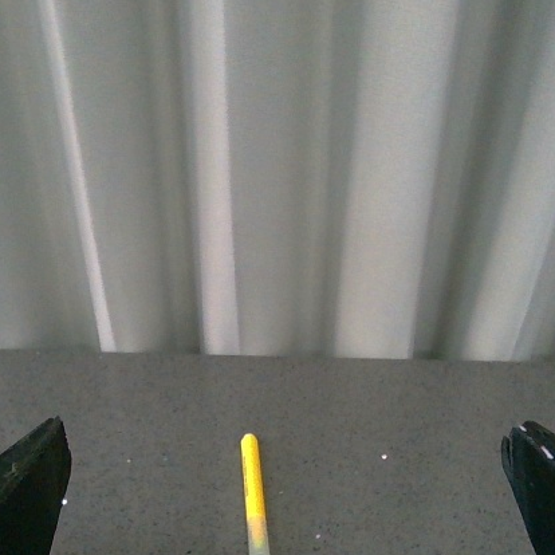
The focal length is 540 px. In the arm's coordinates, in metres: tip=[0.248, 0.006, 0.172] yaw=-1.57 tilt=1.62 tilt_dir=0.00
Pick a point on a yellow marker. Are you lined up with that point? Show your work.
Yellow marker: pixel (255, 496)
Going straight down, the gripper lands: below the picture
Offset right in the picture ≈ 0.001 m
Offset up in the picture ≈ 0.249 m
Picture right, in the arm's axes = (cos(yaw), sin(yaw)) = (cos(-1.57), sin(-1.57)) = (0.001, -1.000)
Picture up, in the arm's axes = (-sin(yaw), cos(yaw)) = (1.000, 0.001)
Move = offset right · picture right + offset up · picture up = 0.001 · (0.001, -1.000) + 0.249 · (1.000, 0.001) = (0.249, -0.001) m
New position = tip + move = (0.248, 0.006) + (0.249, -0.001) = (0.497, 0.005) m
Length of the move = √(0.249² + (-0.001)²) = 0.249 m
Lined up (within 0.02 m)? 0.249 ≥ 0.02, so no
